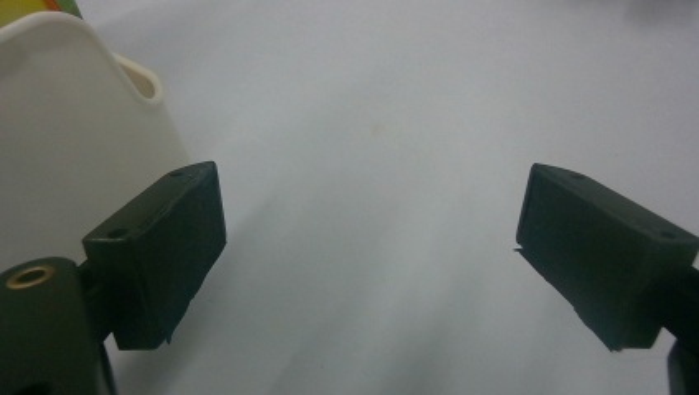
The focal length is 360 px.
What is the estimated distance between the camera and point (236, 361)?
0.123 metres

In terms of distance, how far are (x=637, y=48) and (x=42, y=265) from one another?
305 mm

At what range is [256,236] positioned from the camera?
152 mm

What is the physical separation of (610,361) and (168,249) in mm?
139

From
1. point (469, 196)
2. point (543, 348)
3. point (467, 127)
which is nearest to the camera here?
point (543, 348)

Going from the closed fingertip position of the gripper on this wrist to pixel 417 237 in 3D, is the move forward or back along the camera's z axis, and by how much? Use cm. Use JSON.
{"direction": "forward", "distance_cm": 4.2}

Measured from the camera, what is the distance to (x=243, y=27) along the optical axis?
0.258 metres

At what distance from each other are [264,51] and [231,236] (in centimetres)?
14.2

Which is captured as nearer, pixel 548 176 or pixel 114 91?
pixel 548 176

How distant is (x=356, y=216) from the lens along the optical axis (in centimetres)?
15.7

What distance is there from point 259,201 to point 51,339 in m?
0.115

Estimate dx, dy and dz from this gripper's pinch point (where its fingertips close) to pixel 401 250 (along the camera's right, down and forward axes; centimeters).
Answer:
(1.6, 2.6, 3.8)

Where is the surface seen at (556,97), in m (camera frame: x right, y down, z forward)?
(0.115, -0.056, 0.198)

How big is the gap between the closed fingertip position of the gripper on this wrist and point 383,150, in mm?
75

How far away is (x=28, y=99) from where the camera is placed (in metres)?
0.091

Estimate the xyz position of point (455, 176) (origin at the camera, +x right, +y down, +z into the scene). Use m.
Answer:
(0.050, -0.010, 0.168)

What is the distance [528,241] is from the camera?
9.2 cm

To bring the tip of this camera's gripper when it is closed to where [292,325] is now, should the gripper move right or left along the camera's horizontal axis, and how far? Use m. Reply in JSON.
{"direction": "left", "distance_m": 0.025}

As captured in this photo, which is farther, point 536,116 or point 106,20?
point 106,20

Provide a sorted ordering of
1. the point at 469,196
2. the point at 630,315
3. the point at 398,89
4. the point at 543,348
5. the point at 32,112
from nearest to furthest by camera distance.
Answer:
the point at 630,315
the point at 32,112
the point at 543,348
the point at 469,196
the point at 398,89

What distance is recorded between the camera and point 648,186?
160mm

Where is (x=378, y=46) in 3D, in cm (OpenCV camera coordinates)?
(1.9, -9.9, 23.4)

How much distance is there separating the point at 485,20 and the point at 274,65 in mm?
150

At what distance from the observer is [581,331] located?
125 millimetres

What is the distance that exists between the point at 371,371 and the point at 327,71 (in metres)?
0.171

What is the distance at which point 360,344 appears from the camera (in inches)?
4.90

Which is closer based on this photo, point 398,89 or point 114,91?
point 114,91
